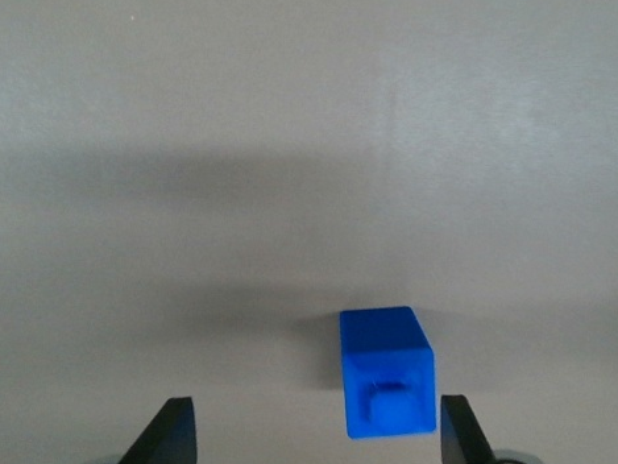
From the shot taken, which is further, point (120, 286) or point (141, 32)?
point (120, 286)

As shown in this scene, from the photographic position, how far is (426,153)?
297 millimetres

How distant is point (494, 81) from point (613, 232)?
118 millimetres

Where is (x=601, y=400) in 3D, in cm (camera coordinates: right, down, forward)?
(18.8, 10.8, 31.1)

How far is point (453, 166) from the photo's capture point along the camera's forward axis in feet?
0.97

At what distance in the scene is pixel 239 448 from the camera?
0.34 m

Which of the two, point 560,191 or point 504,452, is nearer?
point 560,191

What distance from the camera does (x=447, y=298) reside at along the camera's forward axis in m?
0.31

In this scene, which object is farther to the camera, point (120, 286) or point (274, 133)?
point (120, 286)

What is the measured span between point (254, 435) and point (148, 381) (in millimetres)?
77

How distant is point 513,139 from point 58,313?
0.983 feet

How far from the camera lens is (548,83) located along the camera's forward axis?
0.936 feet

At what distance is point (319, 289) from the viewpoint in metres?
0.32

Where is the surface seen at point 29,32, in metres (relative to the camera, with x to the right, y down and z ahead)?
(-0.161, -0.116, 0.306)

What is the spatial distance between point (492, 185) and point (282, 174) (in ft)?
0.41

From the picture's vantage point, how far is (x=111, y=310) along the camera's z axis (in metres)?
0.33

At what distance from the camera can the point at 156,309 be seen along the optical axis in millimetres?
326

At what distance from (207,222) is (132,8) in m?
0.13

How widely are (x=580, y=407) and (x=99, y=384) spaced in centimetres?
30.9

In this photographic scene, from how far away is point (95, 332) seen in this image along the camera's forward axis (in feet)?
1.09

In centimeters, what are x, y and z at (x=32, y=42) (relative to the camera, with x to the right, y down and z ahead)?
(-16.0, -11.0, 30.7)
